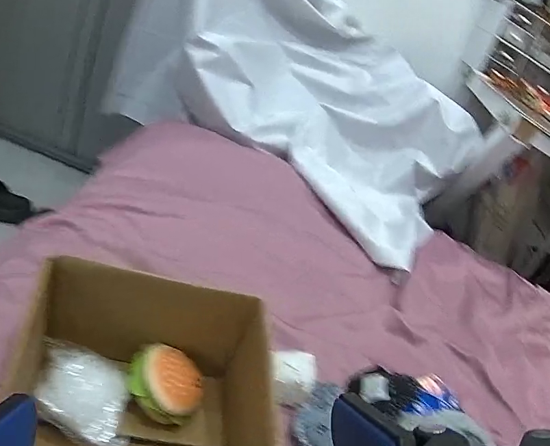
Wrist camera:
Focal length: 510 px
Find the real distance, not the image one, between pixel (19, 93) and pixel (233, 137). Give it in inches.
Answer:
37.8 inches
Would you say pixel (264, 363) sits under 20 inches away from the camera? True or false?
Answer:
true
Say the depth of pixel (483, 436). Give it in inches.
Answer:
14.1 inches
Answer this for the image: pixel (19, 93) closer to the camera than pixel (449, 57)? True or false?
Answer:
false
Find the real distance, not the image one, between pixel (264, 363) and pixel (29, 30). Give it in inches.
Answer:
53.0 inches
